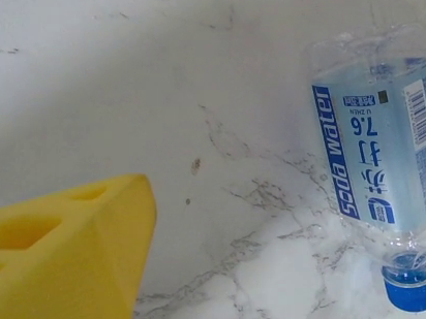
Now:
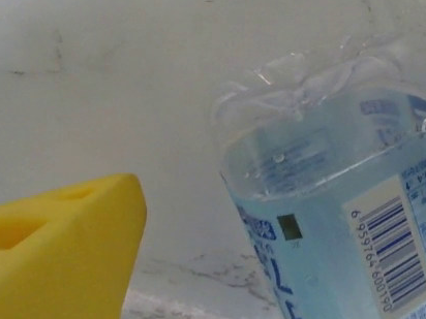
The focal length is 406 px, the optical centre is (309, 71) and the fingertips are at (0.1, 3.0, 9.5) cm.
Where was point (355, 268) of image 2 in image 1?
[407, 119]
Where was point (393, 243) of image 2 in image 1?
[419, 110]
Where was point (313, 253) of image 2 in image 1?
[392, 109]
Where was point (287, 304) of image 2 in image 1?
[372, 143]
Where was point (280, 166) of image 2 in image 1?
[372, 73]
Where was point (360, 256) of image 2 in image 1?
[409, 113]
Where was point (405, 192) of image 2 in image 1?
[424, 88]
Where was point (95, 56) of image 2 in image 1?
[248, 22]
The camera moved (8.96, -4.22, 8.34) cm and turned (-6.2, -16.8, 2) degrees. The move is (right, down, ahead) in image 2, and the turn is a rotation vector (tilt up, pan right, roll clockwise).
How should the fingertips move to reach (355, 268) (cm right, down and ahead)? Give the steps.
Same point in image 1: (407, 119)
Lens distortion: small
Corrected for the turn = (407, 119) rotated by (6.2, 16.8, -2) degrees = (547, 72)
Parallax in y = 72 − 268 = -196 px
Pixels from centre = 72 − 71 = 1 px
Depth = (focal length × move down − pixels from centre × move ahead) / parallax = (406 × (-4.22) − 1 × 8.34) / (-196) = (-1713.32 − 8.34) / (-196) = -1721.66 / (-196) = 8.8 cm
Right of the camera = (x − centre x) × depth / focal length = (355 − 309) × 8.8 / 406 = 1.0 cm
Down from the camera = (y − centre y) × depth / focal length = (268 − 71) × 8.8 / 406 = 4.3 cm
Offset = (right, down, depth) − fingertips = (1.0, 4.3, 8.8) − (0.1, 3.0, 9.5) = (0.9, 1.3, -0.7) cm
Between the fingers? yes
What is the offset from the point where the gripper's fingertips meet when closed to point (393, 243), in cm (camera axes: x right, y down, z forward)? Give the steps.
Same point in image 1: (419, 110)
Lens distortion: small
Corrected for the turn = (419, 110) rotated by (6.2, 16.8, -2) degrees = (562, 61)
Parallax in y = 61 − 243 = -182 px
Pixels from centre = 61 − 71 = -10 px
Depth = (focal length × move down − pixels from centre × move ahead) / parallax = (406 × (-4.22) − (-10) × 8.34) / (-182) = (-1713.32 − (-83.4)) / (-182) = -1629.92 / (-182) = 9.0 cm
Right of the camera = (x − centre x) × depth / focal length = (393 − 309) × 9.0 / 406 = 1.9 cm
Down from the camera = (y − centre y) × depth / focal length = (243 − 71) × 9.0 / 406 = 3.8 cm
Offset = (right, down, depth) − fingertips = (1.9, 3.8, 9.0) − (0.1, 3.0, 9.5) = (1.8, 0.8, -0.5) cm
Between the fingers? yes
